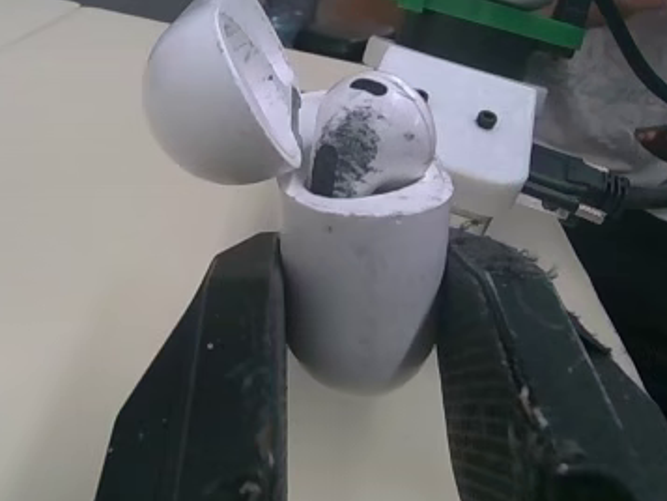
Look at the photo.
Between the surface at (402, 264) and the surface at (413, 64), what's the distance? Roughly is fine. -> 7 in.
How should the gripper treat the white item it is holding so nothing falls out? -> Keep it upright with a gentle, steady grip, because its lid is open.
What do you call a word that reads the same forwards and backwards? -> A palindrome
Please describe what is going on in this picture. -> Two dark gripper fingers are holding a white earbud case with its lid open and an earbud showing inside. Behind it is a pale, flat surface, with a white block, a black cable and a green part near the top right.
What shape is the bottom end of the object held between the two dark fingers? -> Rounded, like an egg's end
